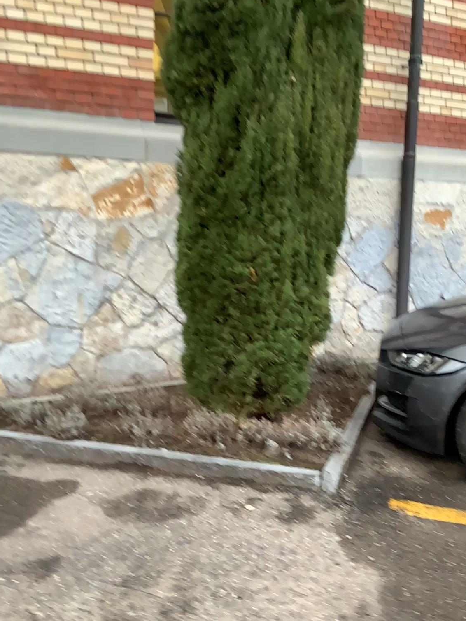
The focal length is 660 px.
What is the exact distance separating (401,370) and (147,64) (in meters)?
2.93

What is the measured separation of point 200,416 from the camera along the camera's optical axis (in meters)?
3.79

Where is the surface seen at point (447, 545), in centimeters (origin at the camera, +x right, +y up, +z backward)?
(89, -98, -271)

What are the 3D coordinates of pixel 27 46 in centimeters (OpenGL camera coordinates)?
(-137, 176, -445)

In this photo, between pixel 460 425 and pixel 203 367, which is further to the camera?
pixel 203 367

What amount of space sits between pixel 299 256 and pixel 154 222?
1.75 m

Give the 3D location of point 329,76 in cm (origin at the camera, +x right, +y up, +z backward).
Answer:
(51, 123, -352)

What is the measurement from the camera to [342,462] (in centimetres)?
332

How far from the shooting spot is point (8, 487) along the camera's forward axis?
3.25 m

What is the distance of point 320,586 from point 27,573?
111cm

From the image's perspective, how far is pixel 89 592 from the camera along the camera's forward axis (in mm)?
2357

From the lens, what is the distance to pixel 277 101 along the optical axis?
3.41 meters

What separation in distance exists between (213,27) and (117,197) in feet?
5.54

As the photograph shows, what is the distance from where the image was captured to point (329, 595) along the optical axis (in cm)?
237

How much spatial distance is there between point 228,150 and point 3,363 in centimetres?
227

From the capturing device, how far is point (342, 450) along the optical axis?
338cm

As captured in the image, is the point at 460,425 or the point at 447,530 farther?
the point at 460,425

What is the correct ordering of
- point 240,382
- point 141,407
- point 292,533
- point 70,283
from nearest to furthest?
point 292,533 → point 240,382 → point 141,407 → point 70,283

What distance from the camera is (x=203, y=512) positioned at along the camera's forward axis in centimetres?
303

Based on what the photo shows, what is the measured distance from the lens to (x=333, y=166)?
3651mm

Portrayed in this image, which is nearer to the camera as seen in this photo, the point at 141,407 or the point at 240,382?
the point at 240,382

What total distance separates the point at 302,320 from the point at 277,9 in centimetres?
161

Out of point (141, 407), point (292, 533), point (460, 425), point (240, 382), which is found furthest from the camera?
point (141, 407)
